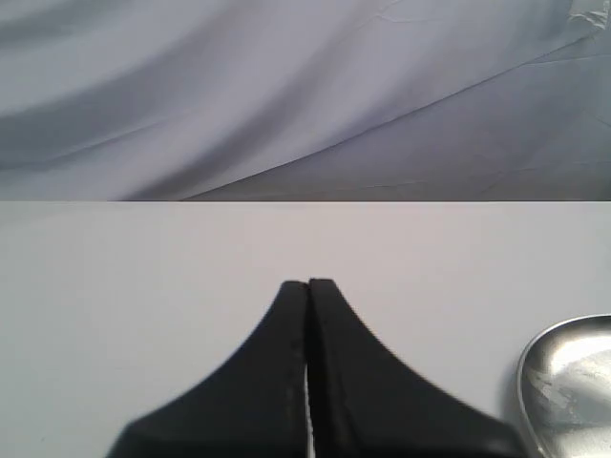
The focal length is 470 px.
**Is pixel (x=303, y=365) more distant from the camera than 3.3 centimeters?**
yes

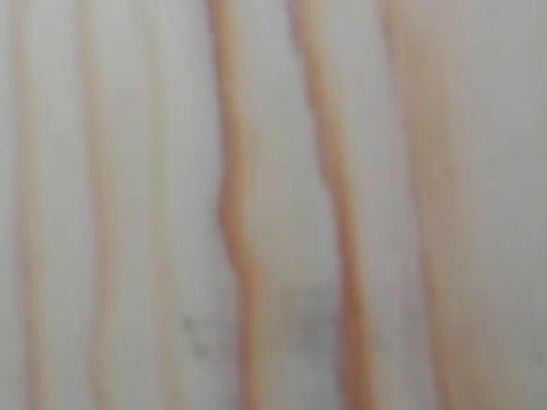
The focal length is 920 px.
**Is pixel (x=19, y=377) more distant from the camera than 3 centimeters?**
yes

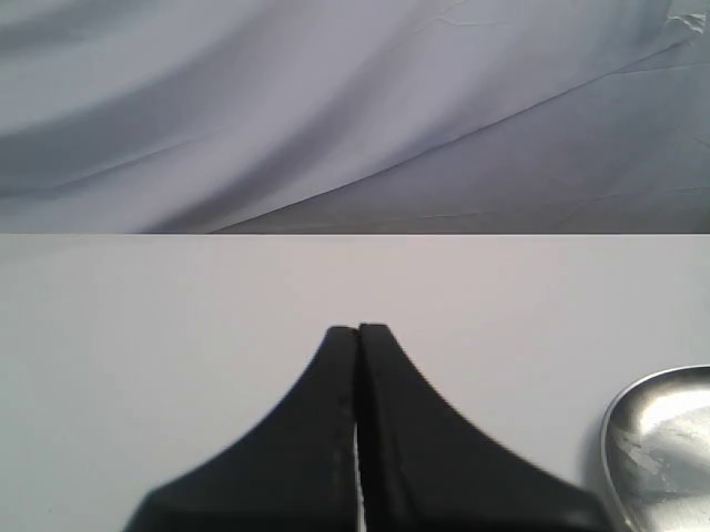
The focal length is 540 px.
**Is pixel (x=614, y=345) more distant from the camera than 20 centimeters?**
yes

